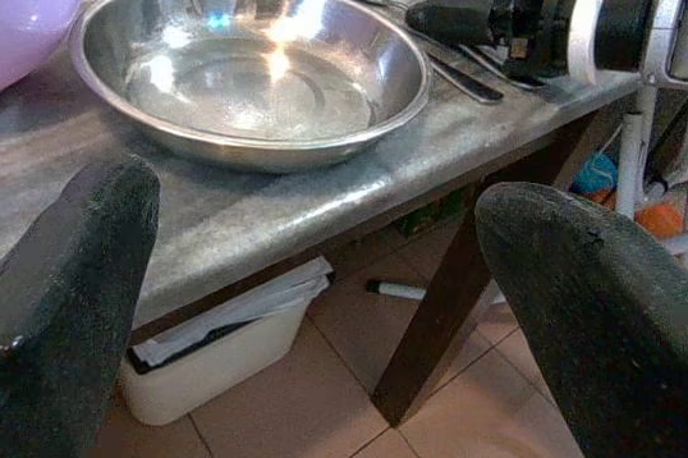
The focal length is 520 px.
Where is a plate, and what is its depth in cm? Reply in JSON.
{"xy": [261, 71], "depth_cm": 26.9}
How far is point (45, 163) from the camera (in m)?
0.19
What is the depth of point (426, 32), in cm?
33.5
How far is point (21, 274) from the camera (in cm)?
6.2
